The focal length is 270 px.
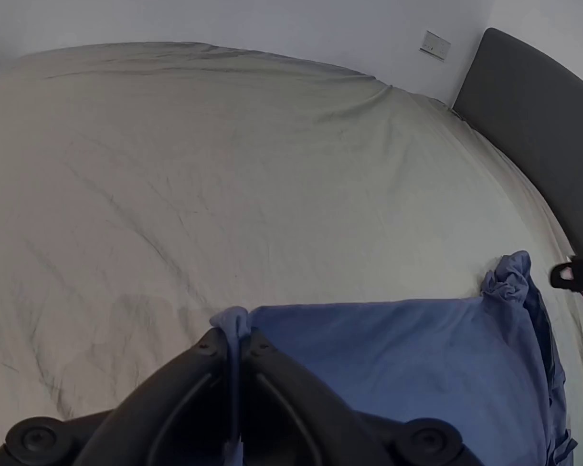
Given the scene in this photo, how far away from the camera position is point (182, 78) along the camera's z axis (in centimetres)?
52.1

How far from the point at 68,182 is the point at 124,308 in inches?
7.70

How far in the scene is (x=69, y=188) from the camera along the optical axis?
0.829ft

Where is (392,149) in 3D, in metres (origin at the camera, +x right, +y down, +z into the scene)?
(0.225, -0.175, 0.555)

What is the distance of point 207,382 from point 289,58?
101.7 centimetres

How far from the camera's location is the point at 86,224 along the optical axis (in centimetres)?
23.4

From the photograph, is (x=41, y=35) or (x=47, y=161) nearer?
(x=47, y=161)

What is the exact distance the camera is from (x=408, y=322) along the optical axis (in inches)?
10.59

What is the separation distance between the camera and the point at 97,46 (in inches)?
23.48

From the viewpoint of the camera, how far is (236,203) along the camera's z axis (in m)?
0.32

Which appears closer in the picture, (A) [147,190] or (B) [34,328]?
(B) [34,328]

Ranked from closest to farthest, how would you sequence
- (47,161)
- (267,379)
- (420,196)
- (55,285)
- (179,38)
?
(267,379) < (55,285) < (47,161) < (420,196) < (179,38)

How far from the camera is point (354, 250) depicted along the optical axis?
33.0cm

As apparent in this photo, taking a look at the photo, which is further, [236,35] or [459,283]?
[236,35]

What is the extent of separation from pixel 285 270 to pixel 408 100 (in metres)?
0.96

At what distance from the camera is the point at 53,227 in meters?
0.22

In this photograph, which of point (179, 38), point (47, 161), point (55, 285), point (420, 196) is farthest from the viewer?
point (179, 38)

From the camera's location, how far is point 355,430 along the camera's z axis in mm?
54

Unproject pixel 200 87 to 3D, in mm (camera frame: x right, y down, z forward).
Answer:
(-189, -322, 513)

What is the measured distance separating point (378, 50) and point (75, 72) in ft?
3.56

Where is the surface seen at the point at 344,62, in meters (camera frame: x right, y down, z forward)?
(0.242, -0.668, 0.942)

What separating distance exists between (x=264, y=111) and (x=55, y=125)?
398 millimetres

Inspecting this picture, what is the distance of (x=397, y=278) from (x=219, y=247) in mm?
216
